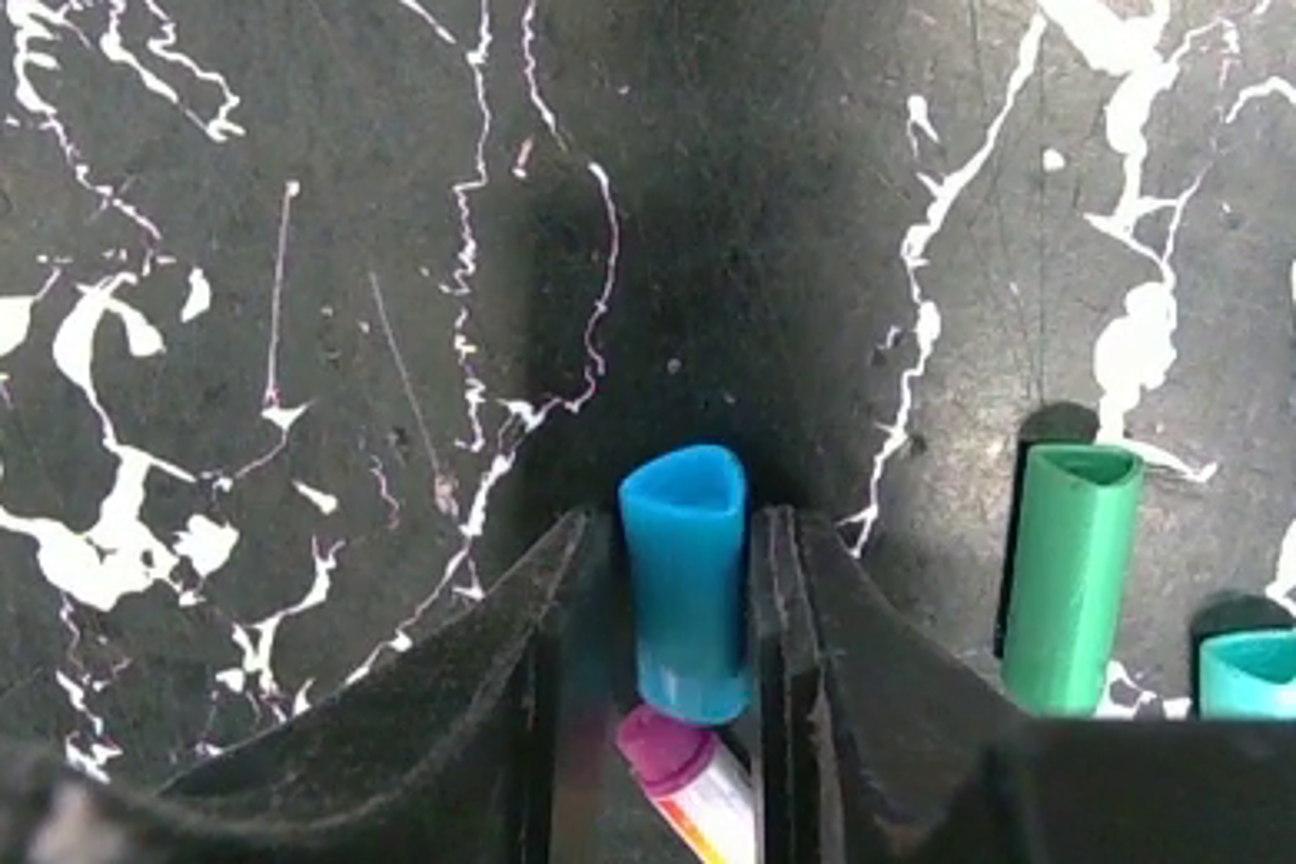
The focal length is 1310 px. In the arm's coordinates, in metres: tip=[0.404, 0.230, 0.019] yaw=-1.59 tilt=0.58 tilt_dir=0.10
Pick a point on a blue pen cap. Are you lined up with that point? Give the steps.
Blue pen cap: pixel (679, 506)
Going straight down, the gripper lands at: (682, 531)
Gap right in the image: about 0.001 m
Gap up in the image: about 0.007 m
Image right, in the arm's axes = (cos(yaw), sin(yaw)) = (cos(-1.59), sin(-1.59)) = (-0.019, -1.000)
Image up, in the arm's axes = (-sin(yaw), cos(yaw)) = (1.000, -0.019)
Move = gap right * image right + gap up * image up = 0.001 * (-0.019, -1.000) + 0.007 * (1.000, -0.019) = (0.007, -0.001) m
Goal = tip + move = (0.404, 0.230) + (0.007, -0.001) = (0.411, 0.229) m
Length of the move = sqrt(0.007^2 + (-0.001)^2) = 0.007 m
Lined up (within 0.02 m)? 0.007 < 0.02, so yes
